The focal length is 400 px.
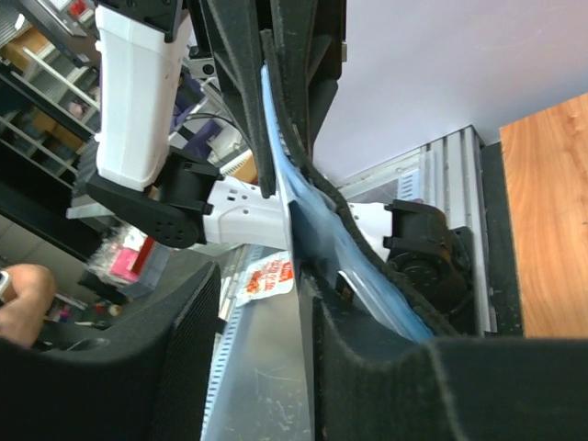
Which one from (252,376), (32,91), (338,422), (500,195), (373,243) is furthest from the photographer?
(32,91)

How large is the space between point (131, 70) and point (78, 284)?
13.659 feet

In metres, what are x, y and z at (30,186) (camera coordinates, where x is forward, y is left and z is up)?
(3.831, 2.648, 0.338)

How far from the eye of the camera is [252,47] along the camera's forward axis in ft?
0.446

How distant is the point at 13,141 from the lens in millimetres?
3876

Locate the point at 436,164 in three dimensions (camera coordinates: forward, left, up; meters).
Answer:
(0.659, -0.234, 0.092)

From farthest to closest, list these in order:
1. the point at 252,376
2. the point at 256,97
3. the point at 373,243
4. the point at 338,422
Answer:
1. the point at 252,376
2. the point at 373,243
3. the point at 256,97
4. the point at 338,422

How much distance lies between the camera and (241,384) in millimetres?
664

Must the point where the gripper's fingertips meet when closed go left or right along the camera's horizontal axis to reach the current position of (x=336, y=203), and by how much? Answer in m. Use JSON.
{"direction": "right", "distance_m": 0.023}

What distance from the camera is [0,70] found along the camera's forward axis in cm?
360.1

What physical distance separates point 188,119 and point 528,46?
1.765 feet

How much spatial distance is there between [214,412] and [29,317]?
0.490m

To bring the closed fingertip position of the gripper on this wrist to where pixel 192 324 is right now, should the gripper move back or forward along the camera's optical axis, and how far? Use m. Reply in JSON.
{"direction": "back", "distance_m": 0.050}

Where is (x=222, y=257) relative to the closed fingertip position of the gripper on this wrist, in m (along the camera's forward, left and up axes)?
(0.845, 0.168, -0.075)

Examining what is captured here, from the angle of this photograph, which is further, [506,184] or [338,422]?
[506,184]

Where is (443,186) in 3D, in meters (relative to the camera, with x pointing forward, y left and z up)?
(0.622, -0.231, 0.054)

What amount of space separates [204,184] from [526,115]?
0.508 meters

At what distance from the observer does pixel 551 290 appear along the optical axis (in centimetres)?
42.4

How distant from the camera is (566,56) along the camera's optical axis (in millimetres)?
538

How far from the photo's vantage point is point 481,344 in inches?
1.37

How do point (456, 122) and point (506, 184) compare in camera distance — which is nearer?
point (506, 184)

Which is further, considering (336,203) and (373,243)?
(373,243)

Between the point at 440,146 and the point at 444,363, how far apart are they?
700 mm

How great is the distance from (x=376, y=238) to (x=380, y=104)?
1.091 feet

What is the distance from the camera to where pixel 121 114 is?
324mm

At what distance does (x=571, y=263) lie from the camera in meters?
0.427

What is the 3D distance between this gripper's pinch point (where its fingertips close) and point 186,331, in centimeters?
5.9
